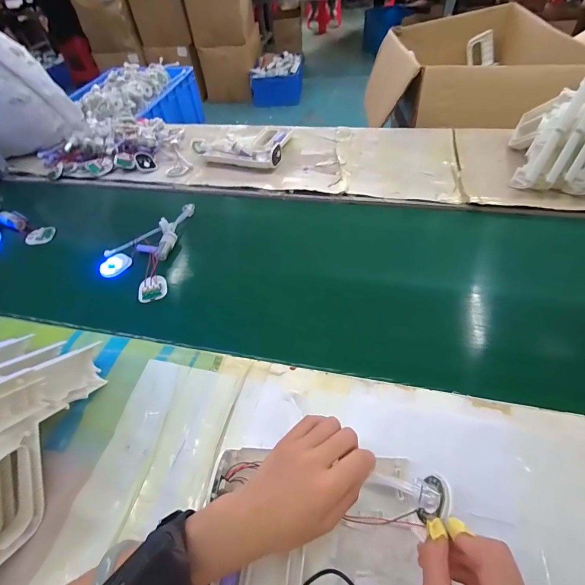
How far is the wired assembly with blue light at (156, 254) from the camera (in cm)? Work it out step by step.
Endpoints: (185, 205), (152, 302)
Physical span ≈ 20.4 cm
Apparent span = √((185 − 152)² + (302 − 205)²) = 102 px
Focal length ≈ 330 px
Distance from the camera = focal length × physical span ÷ apparent span = 330 × 20.4 ÷ 102 = 66.0 cm
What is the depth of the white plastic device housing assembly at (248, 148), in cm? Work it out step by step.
Endpoints: (192, 140), (289, 140)
Physical span ≈ 26.0 cm
Apparent span = 289 − 192 = 97 px
Distance from the camera = focal length × physical span ÷ apparent span = 330 × 26.0 ÷ 97 = 88.5 cm
